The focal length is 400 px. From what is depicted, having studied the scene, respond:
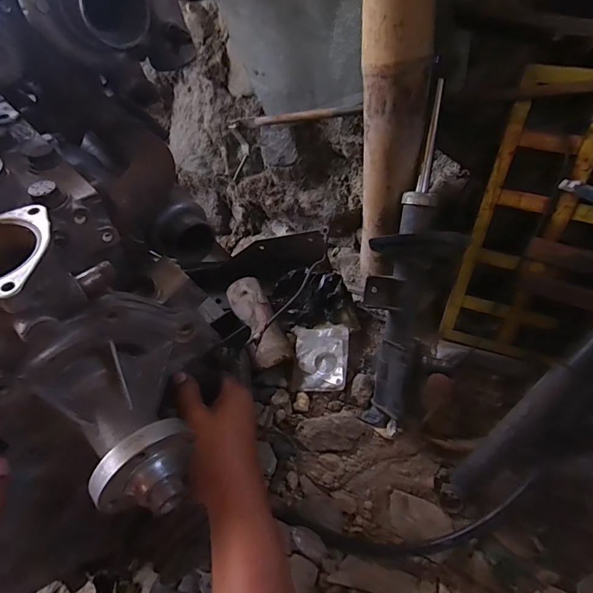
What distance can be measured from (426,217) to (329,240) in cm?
34.0

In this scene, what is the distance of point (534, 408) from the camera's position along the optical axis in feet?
1.84

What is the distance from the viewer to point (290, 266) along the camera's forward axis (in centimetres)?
89.4

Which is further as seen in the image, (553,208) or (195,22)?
(195,22)

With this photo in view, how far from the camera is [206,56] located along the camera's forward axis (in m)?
0.84

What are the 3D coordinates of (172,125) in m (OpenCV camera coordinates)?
(-0.309, -0.427, 0.997)

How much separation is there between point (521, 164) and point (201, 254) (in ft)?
1.99

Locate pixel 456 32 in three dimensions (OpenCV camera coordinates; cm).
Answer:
(25.3, -41.8, 63.3)

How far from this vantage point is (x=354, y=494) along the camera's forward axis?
643 mm

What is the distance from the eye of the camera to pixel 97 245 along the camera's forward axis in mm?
315

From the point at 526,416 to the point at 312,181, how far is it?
0.61 metres

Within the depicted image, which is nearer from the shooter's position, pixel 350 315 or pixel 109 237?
pixel 109 237

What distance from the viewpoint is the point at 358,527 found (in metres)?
0.60

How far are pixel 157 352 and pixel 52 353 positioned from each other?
80mm

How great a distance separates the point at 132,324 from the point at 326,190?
0.68 meters

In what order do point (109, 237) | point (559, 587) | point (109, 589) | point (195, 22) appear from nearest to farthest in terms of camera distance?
point (109, 237), point (559, 587), point (109, 589), point (195, 22)

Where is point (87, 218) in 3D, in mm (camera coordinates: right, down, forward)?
(-160, -60, 306)

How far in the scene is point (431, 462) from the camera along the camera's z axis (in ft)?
2.17

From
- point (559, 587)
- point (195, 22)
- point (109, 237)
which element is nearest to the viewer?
point (109, 237)

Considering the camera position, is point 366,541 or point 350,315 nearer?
point 366,541

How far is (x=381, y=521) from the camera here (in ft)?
2.02

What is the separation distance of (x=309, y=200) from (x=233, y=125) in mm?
226

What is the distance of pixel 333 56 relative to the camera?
0.67 meters
